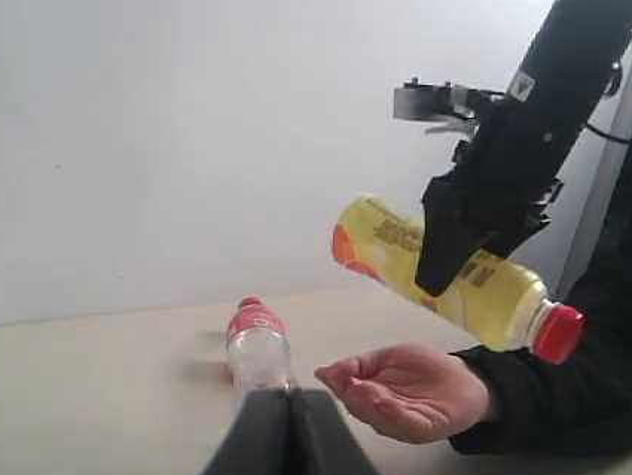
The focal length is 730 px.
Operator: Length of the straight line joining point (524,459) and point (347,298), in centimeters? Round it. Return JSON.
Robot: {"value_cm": 42}
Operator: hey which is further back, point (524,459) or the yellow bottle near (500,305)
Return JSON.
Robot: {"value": "point (524,459)"}
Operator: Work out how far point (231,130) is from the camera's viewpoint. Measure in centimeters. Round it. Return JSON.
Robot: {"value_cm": 86}
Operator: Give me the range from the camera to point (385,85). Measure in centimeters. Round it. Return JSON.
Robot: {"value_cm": 100}
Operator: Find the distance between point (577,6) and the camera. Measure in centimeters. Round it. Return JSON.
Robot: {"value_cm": 38}
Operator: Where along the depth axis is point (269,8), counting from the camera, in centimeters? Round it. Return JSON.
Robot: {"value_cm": 84}
